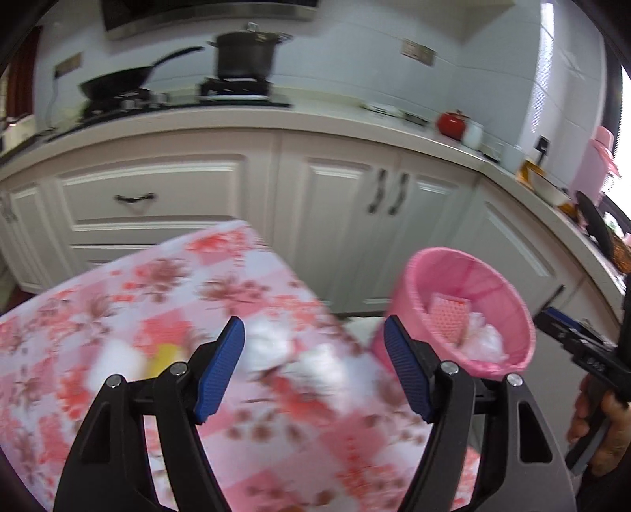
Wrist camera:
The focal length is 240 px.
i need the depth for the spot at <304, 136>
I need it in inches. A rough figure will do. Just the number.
19
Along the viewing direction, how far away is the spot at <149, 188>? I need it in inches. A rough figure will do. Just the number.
19
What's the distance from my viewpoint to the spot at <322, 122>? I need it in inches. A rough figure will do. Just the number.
17
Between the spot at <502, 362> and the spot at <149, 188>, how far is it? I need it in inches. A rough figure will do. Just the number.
32
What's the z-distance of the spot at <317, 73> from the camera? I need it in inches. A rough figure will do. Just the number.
32
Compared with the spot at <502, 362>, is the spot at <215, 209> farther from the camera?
Yes
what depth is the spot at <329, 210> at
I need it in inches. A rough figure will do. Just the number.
25
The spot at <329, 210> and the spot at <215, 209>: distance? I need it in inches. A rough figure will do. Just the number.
12
